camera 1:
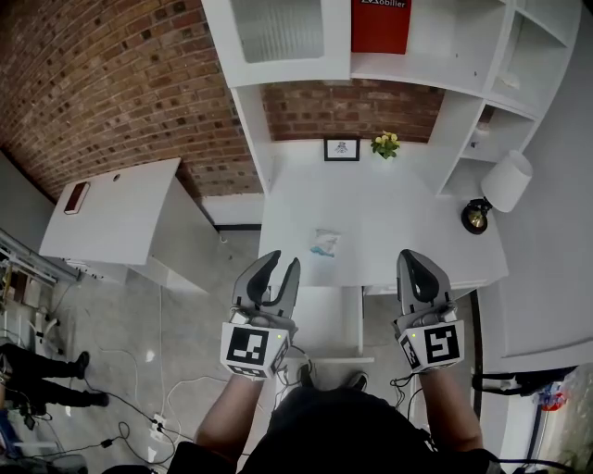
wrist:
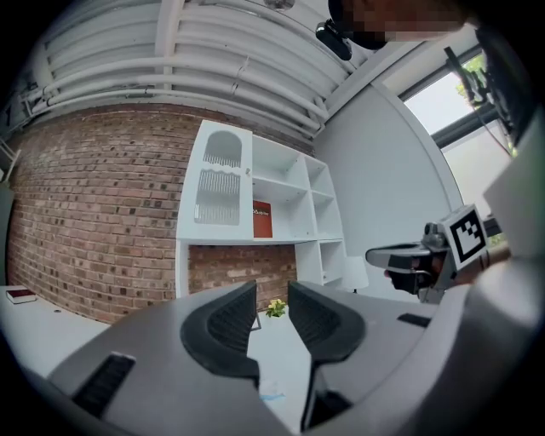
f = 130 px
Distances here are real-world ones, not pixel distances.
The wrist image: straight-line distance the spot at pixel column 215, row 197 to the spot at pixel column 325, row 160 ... 1508 mm
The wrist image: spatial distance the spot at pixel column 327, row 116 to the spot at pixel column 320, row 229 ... 1253 mm
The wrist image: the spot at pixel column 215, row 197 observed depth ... 510 mm
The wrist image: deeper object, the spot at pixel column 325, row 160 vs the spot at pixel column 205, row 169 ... The spot at pixel column 325, row 160
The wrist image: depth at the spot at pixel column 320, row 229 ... 1042 mm
